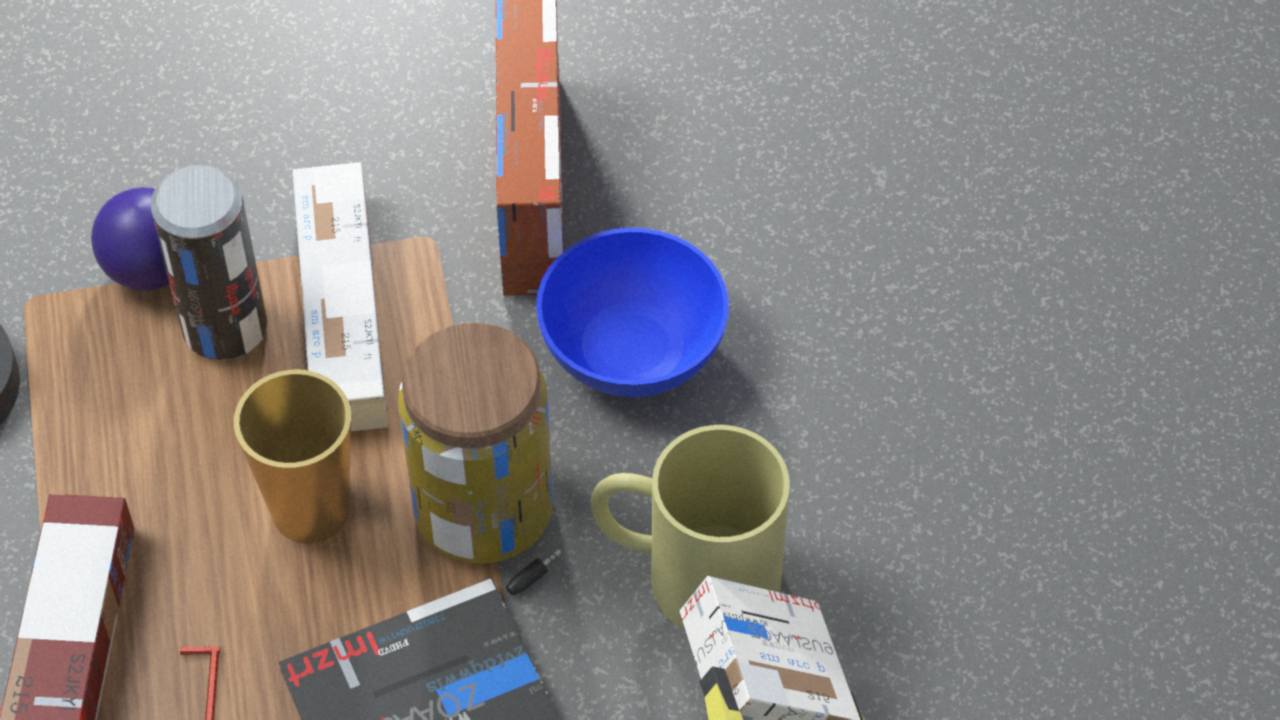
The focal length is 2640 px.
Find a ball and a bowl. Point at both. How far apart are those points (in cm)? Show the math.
Ball: at (129, 241), depth ≈ 161.0 cm
Bowl: at (632, 311), depth ≈ 164.6 cm
Offset across the image ≈ 31.0 cm
Depth offset = 164.6 - 161.0 = 3.6 cm
Distance = sqrt(offset across the image^2 + depth offset^2) = sqrt(31.0^2 + 3.6^2) = 31.2 cm
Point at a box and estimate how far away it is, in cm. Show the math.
Position in the image: (528, 143)
Edges: (496, 148), (560, 148)
Apparent size = 560 - 496 = 64 px
True size ≈ 3.9 cm
Distance from the camera = focal length * true size / apparent size = 2640 * 3.9 / 64 = 160.9 cm
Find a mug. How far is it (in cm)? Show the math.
Position in the image: (707, 501)
Edges: (652, 557), (788, 481)
Apparent size = sqrt((788 - 652)^2 + (557 - 481)^2) = 156 px
True size ≈ 8.9 cm
Distance from the camera = focal length * true size / apparent size = 2640 * 8.9 / 156 = 150.6 cm
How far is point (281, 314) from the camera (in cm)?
164.9
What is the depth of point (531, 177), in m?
1.592
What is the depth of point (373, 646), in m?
1.506
